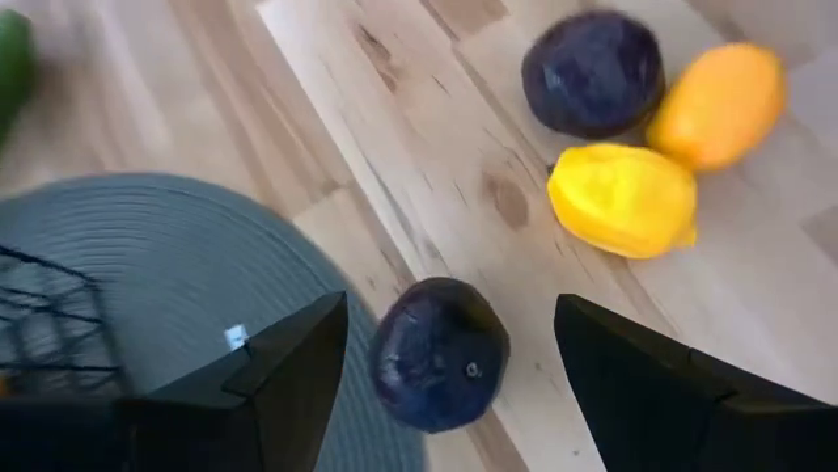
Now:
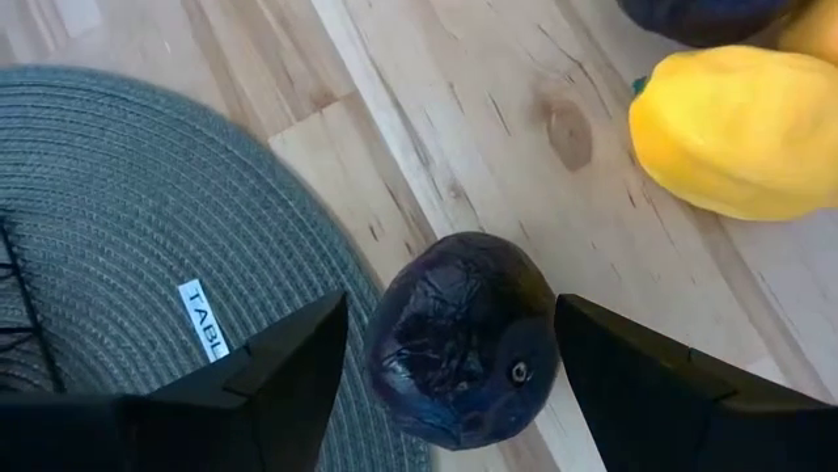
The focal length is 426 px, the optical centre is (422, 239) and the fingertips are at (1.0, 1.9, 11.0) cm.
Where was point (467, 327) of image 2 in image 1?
[432, 336]
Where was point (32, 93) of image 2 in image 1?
[117, 193]
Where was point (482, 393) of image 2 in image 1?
[446, 386]
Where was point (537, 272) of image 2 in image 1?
[484, 301]
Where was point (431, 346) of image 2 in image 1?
[410, 354]
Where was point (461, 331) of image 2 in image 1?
[429, 339]
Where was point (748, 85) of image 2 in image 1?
[613, 170]
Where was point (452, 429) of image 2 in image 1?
[427, 413]
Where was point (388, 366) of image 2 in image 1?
[382, 369]
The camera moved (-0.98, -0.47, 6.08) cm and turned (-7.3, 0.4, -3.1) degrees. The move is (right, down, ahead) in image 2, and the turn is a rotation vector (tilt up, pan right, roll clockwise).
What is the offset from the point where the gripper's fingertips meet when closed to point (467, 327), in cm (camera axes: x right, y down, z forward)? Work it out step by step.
In image 1: (432, 336)
Lens distortion: small
Without the rotation = (432, 336) rotated by (7.3, -0.4, 3.1) degrees = (425, 281)
Shift in y = 281 - 327 = -46 px
Pixels from centre = 281 - 239 = 42 px
Depth = (focal length × move down - pixels from centre × move ahead) / shift = (426 × (-0.47) - 42 × 6.08) / (-46) = (-200.22 - 255.36) / (-46) = -455.58 / (-46) = 9.9 cm
Right of the camera = (x - centre x) × depth / focal length = (467 - 422) × 9.9 / 426 = 1.0 cm
Down from the camera = (y - centre y) × depth / focal length = (327 - 239) × 9.9 / 426 = 2.0 cm
From the fingertips = (right, down, depth) - fingertips = (1.0, 2.0, 9.9) - (1.0, 1.9, 11.0) = (0.0, 0.1, -1.1) cm
Between the fingers? yes
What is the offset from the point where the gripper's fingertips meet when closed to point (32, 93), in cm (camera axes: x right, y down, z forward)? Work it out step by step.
In image 1: (117, 193)
Lens distortion: small
Without the rotation = (117, 193) rotated by (7.3, -0.4, 3.1) degrees = (109, 119)
Shift in x = 109 - 32 = 77 px
Pixels from centre = 109 - 422 = -313 px
Depth = (focal length × move right - pixels from centre × move ahead) / shift = (426 × (-0.98) - (-313) × 6.08) / 77 = (-417.48 - (-1903.04)) / 77 = 1485.56 / 77 = 19.3 cm
Right of the camera ≈ -17.9 cm
Down from the camera ≈ -6.7 cm
From the fingertips = (right, down, depth) - fingertips = (-17.9, -6.7, 19.3) - (1.0, 1.9, 11.0) = (-18.9, -8.6, 8.3) cm
Between the fingers? no
